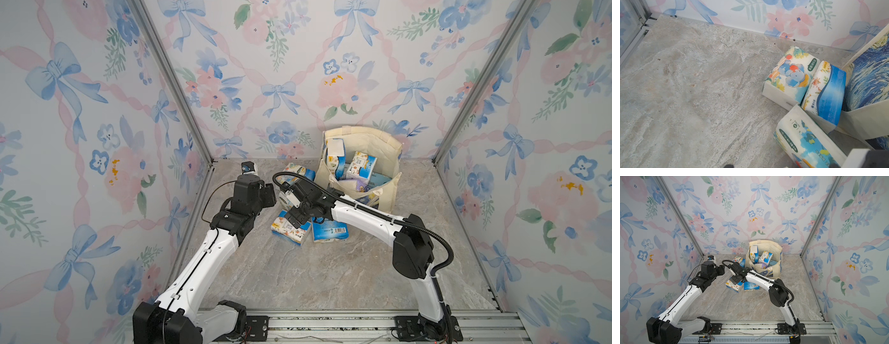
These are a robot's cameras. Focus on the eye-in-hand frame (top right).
[INFO] proximity winner the elephant-print tissue pack at (x=789, y=74) vs the spot at pixel (x=644, y=46): elephant-print tissue pack at (x=789, y=74)
[INFO] proximity winner the spot at pixel (x=651, y=157) vs the spot at pixel (x=701, y=71): spot at pixel (x=651, y=157)
[INFO] proximity winner the spot at pixel (x=876, y=117) vs the spot at pixel (x=718, y=95): spot at pixel (x=876, y=117)
[INFO] proximity winner the spot at pixel (x=646, y=128) vs the spot at pixel (x=725, y=81): spot at pixel (x=646, y=128)
